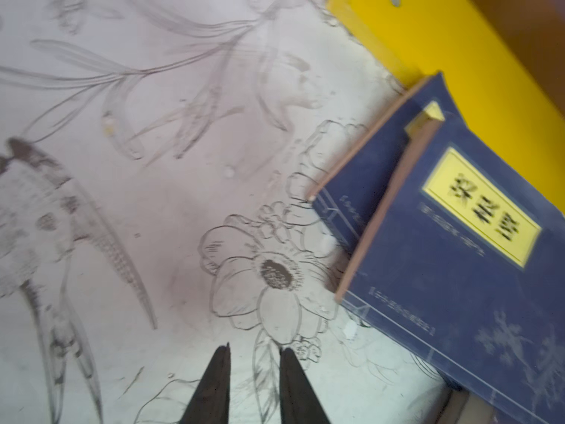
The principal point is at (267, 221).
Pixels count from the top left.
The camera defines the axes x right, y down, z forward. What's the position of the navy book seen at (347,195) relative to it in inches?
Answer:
(2.4, -0.6, 6.5)
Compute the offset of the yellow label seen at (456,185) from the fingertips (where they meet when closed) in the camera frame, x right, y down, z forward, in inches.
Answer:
(5.2, -2.8, 2.7)
